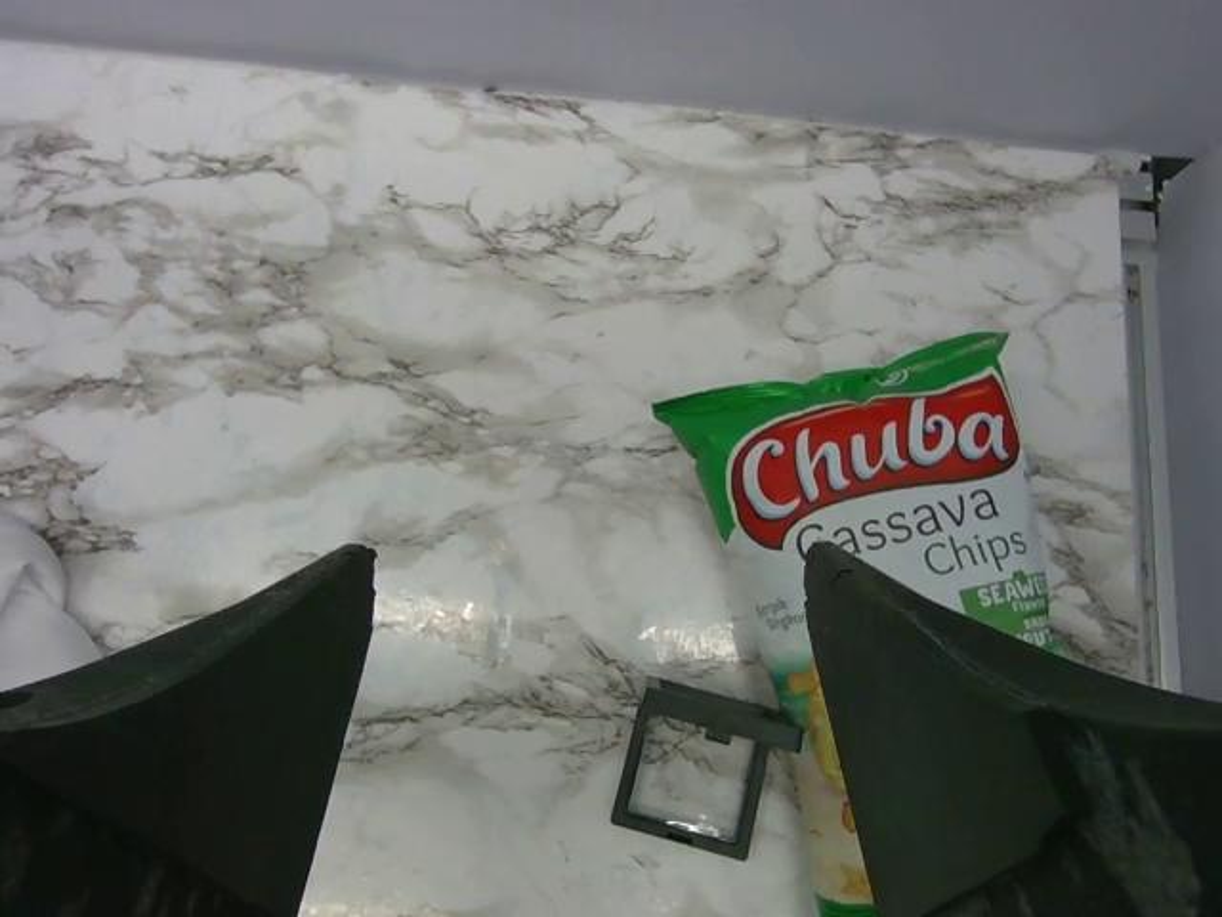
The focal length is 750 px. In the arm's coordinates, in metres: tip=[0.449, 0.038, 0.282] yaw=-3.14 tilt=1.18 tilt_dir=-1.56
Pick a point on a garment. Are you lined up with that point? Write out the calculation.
Garment: at (44, 640)
Spot straight below the gripper: (613, 648)
Error right in the picture ≈ -0.307 m
Error up in the picture ≈ 0.005 m
Picture right, in the arm's axes = (cos(yaw), sin(yaw)) = (cos(-3.14), sin(-3.14)) = (-1.000, -0.002)
Picture up, in the arm's axes = (-sin(yaw), cos(yaw)) = (0.002, -1.000)
Move = error right × picture right + error up × picture up = -0.307 × (-1.000, -0.002) + 0.005 × (0.002, -1.000) = (0.307, -0.004) m
New position = tip + move = (0.449, 0.038) + (0.307, -0.004) = (0.756, 0.034) m
Distance to move = √(0.307² + (-0.004)²) = 0.307 m
Lined up (within 0.02 m)? 0.307 ≥ 0.02, so no
